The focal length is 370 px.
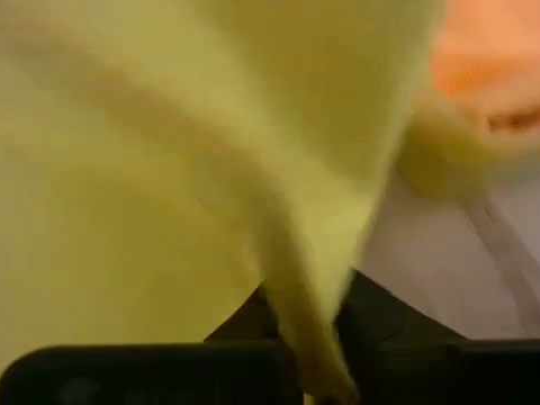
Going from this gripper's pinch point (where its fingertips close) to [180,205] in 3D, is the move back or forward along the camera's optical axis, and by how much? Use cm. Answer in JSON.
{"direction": "forward", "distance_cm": 7.5}

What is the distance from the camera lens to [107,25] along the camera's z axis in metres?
0.187

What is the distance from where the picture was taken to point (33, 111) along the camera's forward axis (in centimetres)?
18.9

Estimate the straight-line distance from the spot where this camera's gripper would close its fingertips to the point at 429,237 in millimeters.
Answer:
83

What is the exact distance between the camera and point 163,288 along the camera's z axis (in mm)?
169

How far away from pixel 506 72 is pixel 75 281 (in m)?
0.221

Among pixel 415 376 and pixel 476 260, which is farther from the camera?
pixel 476 260

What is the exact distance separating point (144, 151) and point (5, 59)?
84 mm

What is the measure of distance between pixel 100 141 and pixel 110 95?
0.94 inches

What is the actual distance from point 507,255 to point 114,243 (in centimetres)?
18.5

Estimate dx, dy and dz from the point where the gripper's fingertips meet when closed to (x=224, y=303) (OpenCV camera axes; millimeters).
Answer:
(-34, 25, 49)

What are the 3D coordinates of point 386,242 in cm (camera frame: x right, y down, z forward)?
(5.4, 1.8, 16.8)

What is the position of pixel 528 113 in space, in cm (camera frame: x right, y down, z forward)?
(11.3, -3.9, 15.4)

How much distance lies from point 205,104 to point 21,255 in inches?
4.55

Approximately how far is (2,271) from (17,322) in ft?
0.084

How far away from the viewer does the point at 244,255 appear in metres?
0.165

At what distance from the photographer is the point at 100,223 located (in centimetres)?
18.5

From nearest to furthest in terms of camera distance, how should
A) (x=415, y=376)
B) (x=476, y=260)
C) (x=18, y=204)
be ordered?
1. (x=415, y=376)
2. (x=476, y=260)
3. (x=18, y=204)

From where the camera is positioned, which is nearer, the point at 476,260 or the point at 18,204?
the point at 476,260

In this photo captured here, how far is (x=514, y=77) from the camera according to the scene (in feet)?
0.515

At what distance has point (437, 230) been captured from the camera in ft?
0.550

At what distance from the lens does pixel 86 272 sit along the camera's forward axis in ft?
0.586

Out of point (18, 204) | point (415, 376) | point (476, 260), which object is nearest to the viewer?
point (415, 376)

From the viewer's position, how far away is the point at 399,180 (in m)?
0.180

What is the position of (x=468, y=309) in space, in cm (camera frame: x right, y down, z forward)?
(8.5, 4.6, 15.3)

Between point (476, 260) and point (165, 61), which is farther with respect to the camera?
point (165, 61)

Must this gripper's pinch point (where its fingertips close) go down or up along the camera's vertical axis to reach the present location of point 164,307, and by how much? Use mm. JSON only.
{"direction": "down", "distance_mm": 28}
